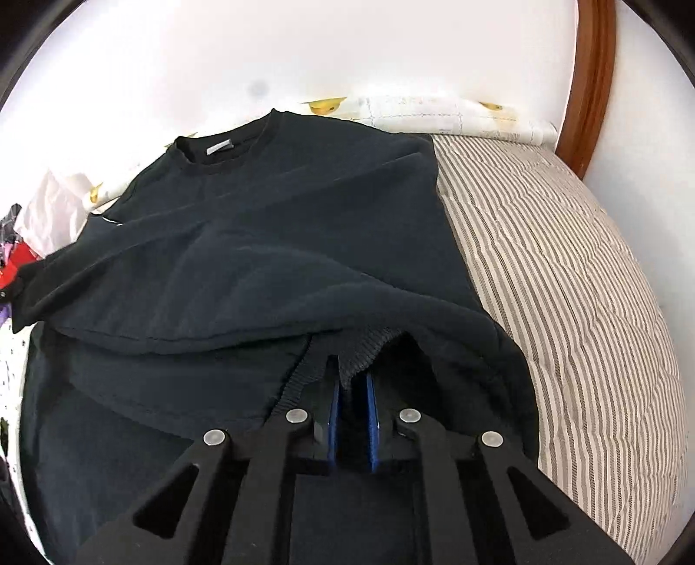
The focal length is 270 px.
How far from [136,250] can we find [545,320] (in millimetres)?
335

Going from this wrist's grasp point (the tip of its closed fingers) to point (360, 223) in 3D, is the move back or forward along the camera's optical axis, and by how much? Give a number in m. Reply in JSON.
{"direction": "forward", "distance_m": 0.050}

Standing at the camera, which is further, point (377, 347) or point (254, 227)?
point (254, 227)

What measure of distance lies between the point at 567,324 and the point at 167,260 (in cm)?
30.9

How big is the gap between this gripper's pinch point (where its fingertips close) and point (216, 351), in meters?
0.082

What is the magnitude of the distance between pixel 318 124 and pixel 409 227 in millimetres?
186

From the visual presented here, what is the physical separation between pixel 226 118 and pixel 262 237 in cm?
33.0

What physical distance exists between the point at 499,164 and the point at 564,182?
0.326 feet

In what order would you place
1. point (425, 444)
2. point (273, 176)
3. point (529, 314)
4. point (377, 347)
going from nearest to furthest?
1. point (425, 444)
2. point (377, 347)
3. point (529, 314)
4. point (273, 176)

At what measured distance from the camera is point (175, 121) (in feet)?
1.039

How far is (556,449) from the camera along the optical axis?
99 mm

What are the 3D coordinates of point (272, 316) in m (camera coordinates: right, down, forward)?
(-0.039, 0.010, 0.131)

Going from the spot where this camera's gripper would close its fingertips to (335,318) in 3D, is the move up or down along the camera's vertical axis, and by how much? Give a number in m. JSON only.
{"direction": "up", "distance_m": 0.027}

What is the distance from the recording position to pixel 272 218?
7.39 inches

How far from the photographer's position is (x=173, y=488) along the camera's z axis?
44mm

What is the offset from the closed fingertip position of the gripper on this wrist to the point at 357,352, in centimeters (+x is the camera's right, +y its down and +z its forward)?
(0.2, -1.2, -1.3)

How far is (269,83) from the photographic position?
298 mm

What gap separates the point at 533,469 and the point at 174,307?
205 millimetres

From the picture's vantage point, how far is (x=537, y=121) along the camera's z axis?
30.5 cm

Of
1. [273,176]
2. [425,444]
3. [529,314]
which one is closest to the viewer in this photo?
[425,444]

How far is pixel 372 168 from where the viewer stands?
8.15 inches

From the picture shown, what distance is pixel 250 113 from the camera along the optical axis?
0.333 metres

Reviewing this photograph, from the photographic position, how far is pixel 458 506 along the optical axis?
0.044 metres

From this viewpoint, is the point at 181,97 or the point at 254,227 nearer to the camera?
the point at 254,227

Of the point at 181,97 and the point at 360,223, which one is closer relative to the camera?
the point at 360,223

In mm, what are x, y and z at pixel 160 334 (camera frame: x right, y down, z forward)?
(-129, 25, 147)

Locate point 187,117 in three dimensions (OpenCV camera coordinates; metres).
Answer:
(-0.279, -0.308, 0.317)
